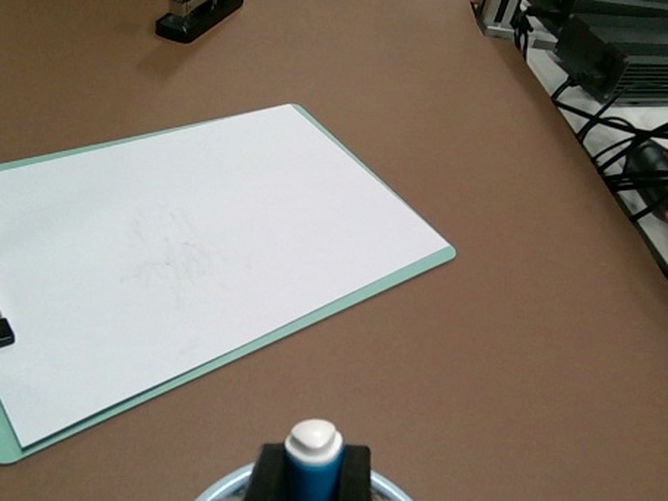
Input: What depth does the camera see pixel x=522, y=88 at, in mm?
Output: 641 mm
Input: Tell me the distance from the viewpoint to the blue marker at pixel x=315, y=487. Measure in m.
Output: 0.138 m
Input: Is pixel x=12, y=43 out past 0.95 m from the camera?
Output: no
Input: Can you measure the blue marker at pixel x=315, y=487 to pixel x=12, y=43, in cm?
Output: 53.9 cm
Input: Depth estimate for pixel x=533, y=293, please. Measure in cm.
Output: 40.0 cm
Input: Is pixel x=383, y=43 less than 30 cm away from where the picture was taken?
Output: no
